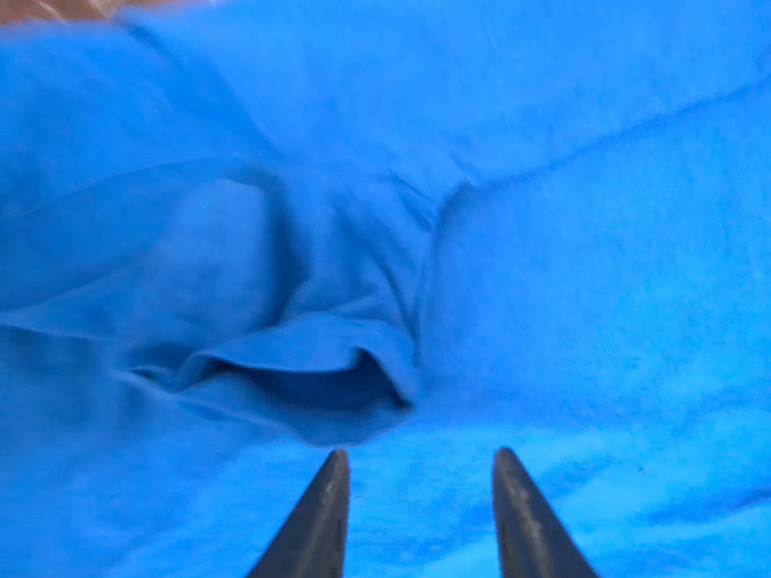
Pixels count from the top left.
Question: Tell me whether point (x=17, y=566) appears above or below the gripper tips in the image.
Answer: Below

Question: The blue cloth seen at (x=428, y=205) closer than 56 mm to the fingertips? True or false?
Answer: False

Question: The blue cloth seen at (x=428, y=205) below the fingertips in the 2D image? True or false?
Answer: False

